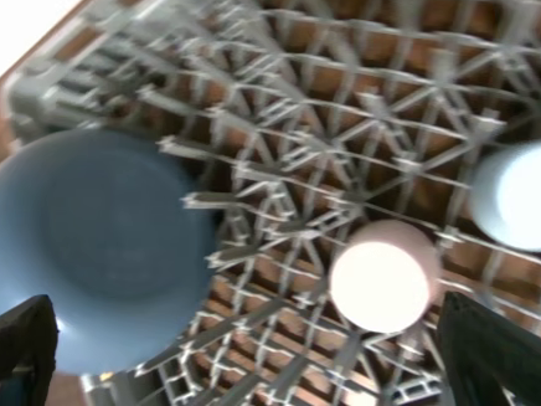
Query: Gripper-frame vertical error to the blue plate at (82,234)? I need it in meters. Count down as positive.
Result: +0.074
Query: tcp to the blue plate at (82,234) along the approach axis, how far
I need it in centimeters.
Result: 15.8
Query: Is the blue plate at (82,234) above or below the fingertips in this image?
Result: above
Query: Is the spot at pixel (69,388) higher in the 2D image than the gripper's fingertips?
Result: no
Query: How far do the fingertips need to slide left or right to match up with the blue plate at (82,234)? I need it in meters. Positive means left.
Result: +0.114
